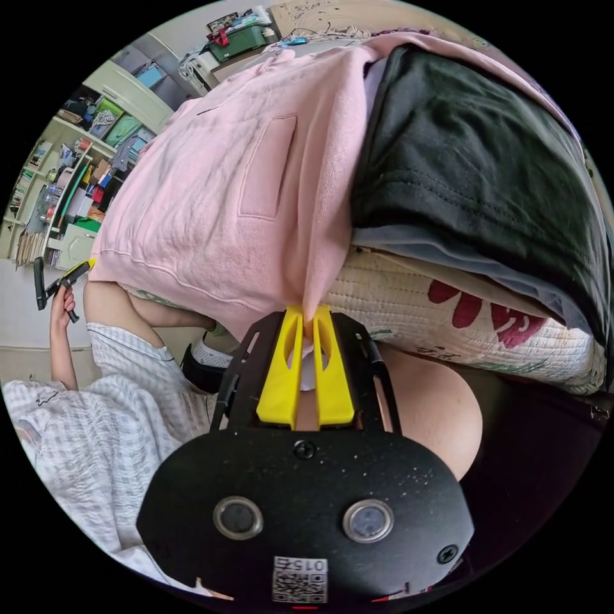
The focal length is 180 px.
I'd like the distance from the camera to pixel (411, 266). Answer: 5.4 in
How far does pixel (448, 247) lie from the point of view of this shot? Answer: 3.6 in
1 in: is pixel (434, 170) farther than that from the camera? (yes/no) Answer: Yes
From where this photo was taken, how far away is pixel (438, 244)? Answer: 3.6 in
Report the depth value at pixel (173, 276). Answer: 9.0 in
Distance, pixel (434, 170) to pixel (173, 276)? Answer: 12.4 in
Which lies at a shorter distance from the camera: pixel (155, 242) or pixel (409, 247)? Answer: Pixel (409, 247)
